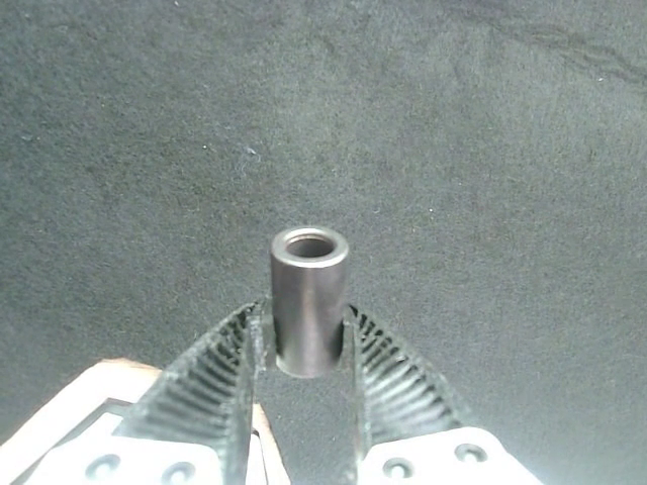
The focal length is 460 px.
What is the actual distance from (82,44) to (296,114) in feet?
0.308

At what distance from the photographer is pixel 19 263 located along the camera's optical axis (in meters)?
0.191

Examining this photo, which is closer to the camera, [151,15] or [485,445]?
[485,445]

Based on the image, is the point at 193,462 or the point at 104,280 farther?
the point at 104,280

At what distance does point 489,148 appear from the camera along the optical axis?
23.6 cm

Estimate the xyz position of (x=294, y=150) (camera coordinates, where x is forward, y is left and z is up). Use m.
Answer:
(0.213, 0.011, 0.040)

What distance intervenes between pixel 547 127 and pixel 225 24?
170mm

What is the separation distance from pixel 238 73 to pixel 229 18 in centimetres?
2.4

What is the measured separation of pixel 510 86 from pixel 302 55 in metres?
0.109

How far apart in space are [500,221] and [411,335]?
75mm

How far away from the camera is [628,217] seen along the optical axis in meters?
0.257

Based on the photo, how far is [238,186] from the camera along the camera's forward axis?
20.9cm

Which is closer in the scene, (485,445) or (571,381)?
(485,445)

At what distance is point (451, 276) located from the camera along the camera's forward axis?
23.4 centimetres

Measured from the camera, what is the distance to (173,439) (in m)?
0.084

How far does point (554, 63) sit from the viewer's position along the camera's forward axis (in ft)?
0.796

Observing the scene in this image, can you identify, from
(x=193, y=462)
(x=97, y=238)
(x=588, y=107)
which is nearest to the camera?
(x=193, y=462)

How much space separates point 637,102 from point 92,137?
0.281 metres

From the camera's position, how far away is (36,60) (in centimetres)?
18.9

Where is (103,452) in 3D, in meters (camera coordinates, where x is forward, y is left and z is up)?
(0.075, 0.035, -0.035)

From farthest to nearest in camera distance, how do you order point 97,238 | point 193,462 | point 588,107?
point 588,107 > point 97,238 > point 193,462

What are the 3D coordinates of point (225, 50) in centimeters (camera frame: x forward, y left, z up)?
(20.5, 4.1, 8.2)

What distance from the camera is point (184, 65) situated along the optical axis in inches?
7.94
